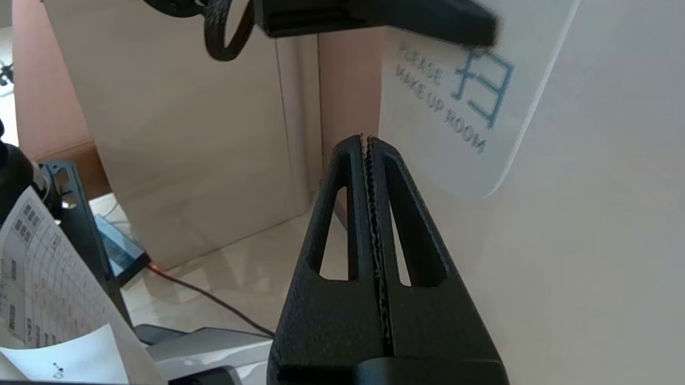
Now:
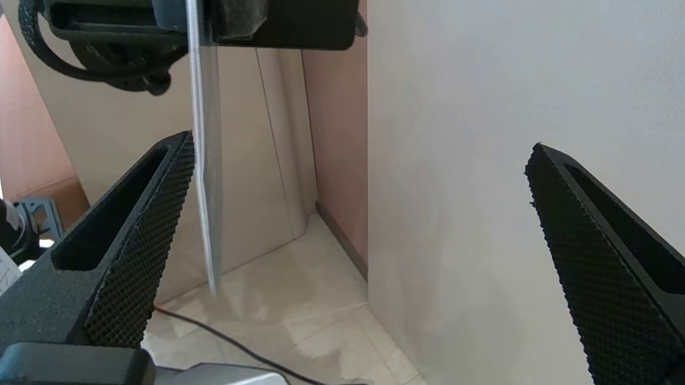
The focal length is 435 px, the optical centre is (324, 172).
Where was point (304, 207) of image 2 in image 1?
[308, 185]
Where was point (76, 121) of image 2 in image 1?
[96, 88]
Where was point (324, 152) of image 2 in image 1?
[333, 133]
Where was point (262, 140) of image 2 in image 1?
[273, 118]
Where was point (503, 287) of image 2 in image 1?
[498, 273]
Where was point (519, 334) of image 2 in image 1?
[510, 318]
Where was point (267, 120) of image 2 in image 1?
[280, 98]
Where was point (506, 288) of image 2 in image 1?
[501, 274]
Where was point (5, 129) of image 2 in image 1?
[23, 90]
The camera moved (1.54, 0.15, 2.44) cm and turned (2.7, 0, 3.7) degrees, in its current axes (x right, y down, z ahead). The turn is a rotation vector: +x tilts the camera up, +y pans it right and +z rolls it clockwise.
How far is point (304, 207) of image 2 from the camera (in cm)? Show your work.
Same point in image 1: (308, 185)
Lens distortion: small
With the camera's turn undone = (308, 185) rotated by (-2.7, 0, -3.7) degrees = (309, 207)
Parallax in x = 309 - 304 = 5 px, too small to triangulate
Estimated depth ≈ 109.4 cm
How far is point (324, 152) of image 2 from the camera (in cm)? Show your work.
Same point in image 1: (333, 133)
Lens distortion: small
With the camera's turn undone = (333, 133) rotated by (-2.7, 0, -3.7) degrees = (331, 153)
Parallax in x = 331 - 324 = 7 px, too small to triangulate
Estimated depth ≈ 95.4 cm
